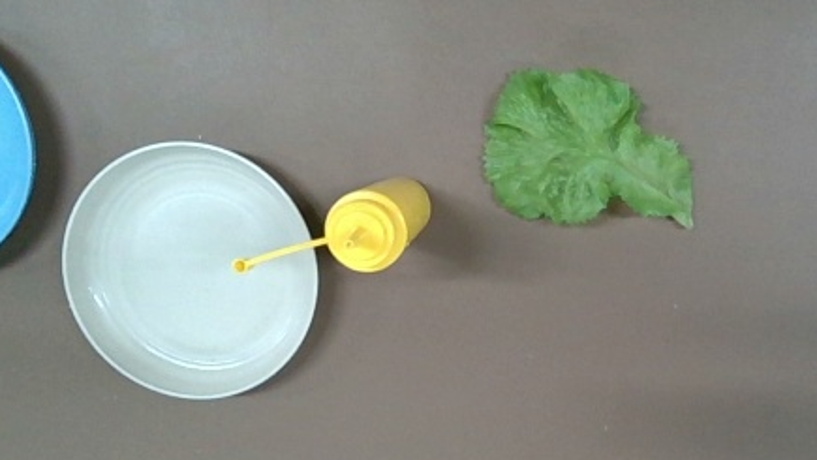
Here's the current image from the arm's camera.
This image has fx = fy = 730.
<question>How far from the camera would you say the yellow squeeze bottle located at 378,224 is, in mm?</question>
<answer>Roughly 406 millimetres from the viewpoint.</answer>
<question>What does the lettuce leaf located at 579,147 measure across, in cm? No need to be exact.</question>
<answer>I'd estimate 15 centimetres.</answer>
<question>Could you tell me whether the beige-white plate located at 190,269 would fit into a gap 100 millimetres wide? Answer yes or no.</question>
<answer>No</answer>
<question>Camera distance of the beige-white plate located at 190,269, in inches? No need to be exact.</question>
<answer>Estimated at 22 inches.</answer>
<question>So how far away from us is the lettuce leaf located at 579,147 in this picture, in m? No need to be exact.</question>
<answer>Looks like 0.53 metres.</answer>
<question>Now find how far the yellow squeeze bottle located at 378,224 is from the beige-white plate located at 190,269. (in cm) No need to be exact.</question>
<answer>Roughly 24 centimetres in a straight line.</answer>
